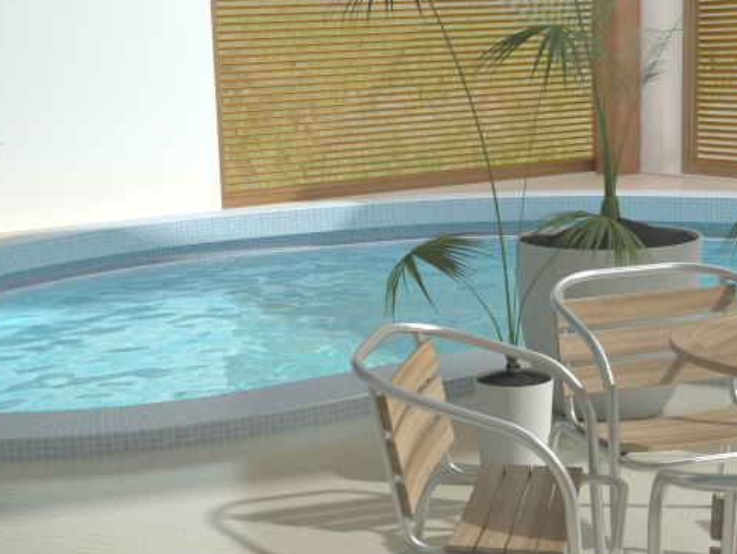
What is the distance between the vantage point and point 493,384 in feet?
13.7

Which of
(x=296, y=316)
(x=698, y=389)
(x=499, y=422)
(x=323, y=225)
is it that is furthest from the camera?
(x=323, y=225)

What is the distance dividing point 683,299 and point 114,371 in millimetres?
3942

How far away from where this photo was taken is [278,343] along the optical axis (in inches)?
295

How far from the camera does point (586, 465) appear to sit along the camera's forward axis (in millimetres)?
4386

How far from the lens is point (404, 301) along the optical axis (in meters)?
8.60

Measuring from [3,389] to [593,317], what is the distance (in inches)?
154

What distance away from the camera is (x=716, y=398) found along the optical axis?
5.13 metres

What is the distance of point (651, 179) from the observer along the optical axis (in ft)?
41.6

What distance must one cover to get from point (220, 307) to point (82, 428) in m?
3.94

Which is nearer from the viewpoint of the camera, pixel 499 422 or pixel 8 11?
pixel 499 422

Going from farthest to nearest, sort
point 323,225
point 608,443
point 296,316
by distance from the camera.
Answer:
point 323,225
point 296,316
point 608,443

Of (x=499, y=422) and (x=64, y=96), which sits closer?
(x=499, y=422)

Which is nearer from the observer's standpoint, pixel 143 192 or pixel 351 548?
pixel 351 548

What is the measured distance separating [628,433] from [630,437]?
1.8 inches

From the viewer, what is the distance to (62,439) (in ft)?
15.1

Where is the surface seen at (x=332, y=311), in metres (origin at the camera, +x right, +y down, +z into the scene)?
(-0.22, 0.22, 8.35)

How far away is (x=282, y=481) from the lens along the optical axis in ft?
14.1

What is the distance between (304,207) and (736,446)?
6.75 m

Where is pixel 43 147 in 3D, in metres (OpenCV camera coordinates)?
(-2.59, -1.03, 10.62)

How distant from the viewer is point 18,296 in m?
9.26

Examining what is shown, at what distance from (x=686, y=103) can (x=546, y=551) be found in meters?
10.8

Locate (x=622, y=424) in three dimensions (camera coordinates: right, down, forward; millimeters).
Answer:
(666, 387, 3570)
